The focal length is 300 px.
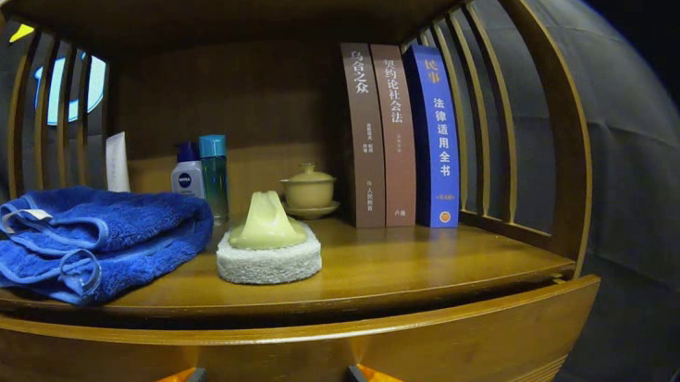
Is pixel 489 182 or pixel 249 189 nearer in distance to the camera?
pixel 489 182

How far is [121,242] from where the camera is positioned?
15.5cm

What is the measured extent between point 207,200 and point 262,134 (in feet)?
0.51

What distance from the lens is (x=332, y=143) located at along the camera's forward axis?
1.626 ft

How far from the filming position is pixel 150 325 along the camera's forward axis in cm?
12.5

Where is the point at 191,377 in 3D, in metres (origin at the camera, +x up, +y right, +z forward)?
(-0.088, -0.060, 0.091)

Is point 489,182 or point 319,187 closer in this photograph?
point 489,182

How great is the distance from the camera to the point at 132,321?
0.402 ft

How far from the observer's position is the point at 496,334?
5.40 inches

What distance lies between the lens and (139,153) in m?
0.43

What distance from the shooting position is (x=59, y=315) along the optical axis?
4.32 inches

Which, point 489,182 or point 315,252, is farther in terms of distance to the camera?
point 489,182

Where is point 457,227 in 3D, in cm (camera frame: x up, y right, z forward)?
(-4.3, 14.5, 35.0)

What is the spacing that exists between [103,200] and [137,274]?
0.13m

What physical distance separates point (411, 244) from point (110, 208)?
0.846 ft

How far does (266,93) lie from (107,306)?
1.429ft

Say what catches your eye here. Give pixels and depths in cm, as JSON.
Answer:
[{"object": "saucer", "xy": [313, 212], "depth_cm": 39.7}, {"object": "folded blue towel", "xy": [92, 241], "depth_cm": 14.4}]

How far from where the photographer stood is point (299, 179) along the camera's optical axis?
1.298 feet
